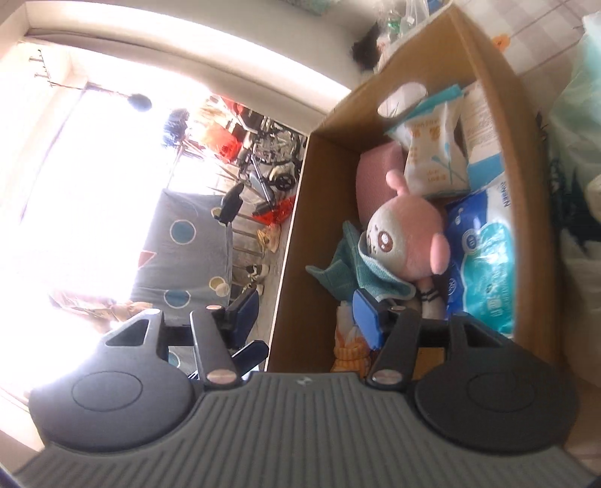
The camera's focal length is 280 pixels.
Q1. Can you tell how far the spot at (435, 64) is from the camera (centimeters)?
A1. 24.7 centimeters.

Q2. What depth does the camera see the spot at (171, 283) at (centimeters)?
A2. 219.7 centimeters.

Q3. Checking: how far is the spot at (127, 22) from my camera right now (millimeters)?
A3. 1043 millimeters.

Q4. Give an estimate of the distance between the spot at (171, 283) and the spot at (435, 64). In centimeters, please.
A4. 242.0 centimeters.

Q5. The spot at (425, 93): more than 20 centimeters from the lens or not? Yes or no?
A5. Yes.

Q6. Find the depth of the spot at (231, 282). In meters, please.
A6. 2.438 meters.

